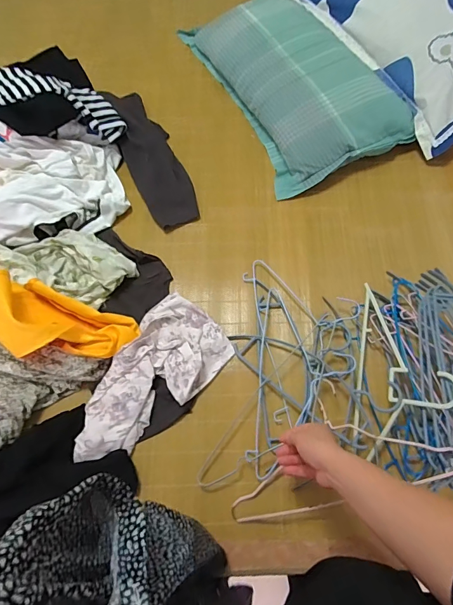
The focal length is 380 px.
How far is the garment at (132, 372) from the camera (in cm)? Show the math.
Edges: (73, 460), (214, 320)
Real size: about 39.1 cm
Apparent size = sqrt((214 - 73)^2 + (460 - 320)^2) = 199 px
Distance = focal length * real size / apparent size = 380 * 39.1 / 199 = 74.7 cm
